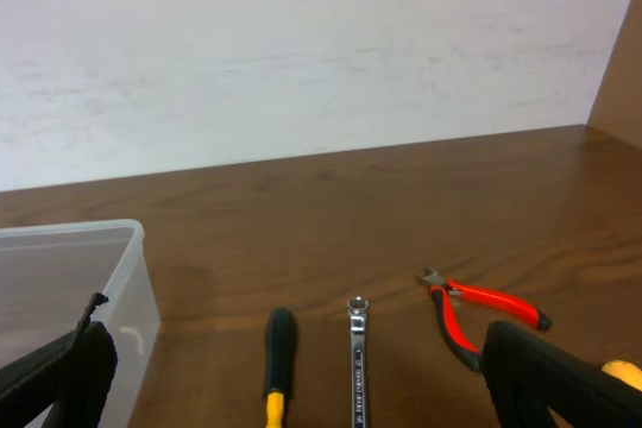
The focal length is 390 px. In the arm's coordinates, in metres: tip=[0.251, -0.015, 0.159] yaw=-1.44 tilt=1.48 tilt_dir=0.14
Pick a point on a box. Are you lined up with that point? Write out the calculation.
Box: at (8, 279)
Where the gripper would land if lowered vertically: below the picture
Error right in the picture ≈ -0.238 m
Error up in the picture ≈ 0.167 m
Picture right, in the arm's axes = (cos(yaw), sin(yaw)) = (cos(-1.44), sin(-1.44)) = (0.130, -0.991)
Picture up, in the arm's axes = (-sin(yaw), cos(yaw)) = (0.991, 0.130)
Move = error right · picture right + error up · picture up = -0.238 · (0.130, -0.991) + 0.167 · (0.991, 0.130) = (0.135, 0.258) m
Target = tip + move = (0.251, -0.015) + (0.135, 0.258) = (0.386, 0.243) m
Length of the move = √(0.135² + 0.258²) = 0.291 m
Lined up (within 0.02 m)? 0.291 ≥ 0.02, so no
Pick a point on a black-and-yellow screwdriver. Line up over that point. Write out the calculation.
Black-and-yellow screwdriver: at (281, 337)
Where the gripper would land if lowered vertically: below the picture
Error right in the picture ≈ -0.029 m
Error up in the picture ≈ 0.148 m
Picture right, in the arm's axes = (cos(yaw), sin(yaw)) = (cos(-1.44), sin(-1.44)) = (0.130, -0.991)
Picture up, in the arm's axes = (-sin(yaw), cos(yaw)) = (0.991, 0.130)
Move = error right · picture right + error up · picture up = -0.029 · (0.130, -0.991) + 0.148 · (0.991, 0.130) = (0.143, 0.048) m
Target = tip + move = (0.251, -0.015) + (0.143, 0.048) = (0.394, 0.033) m
Length of the move = √(0.143² + 0.048²) = 0.151 m
Lined up to begin with (within 0.02 m)? 0.151 ≥ 0.02, so no
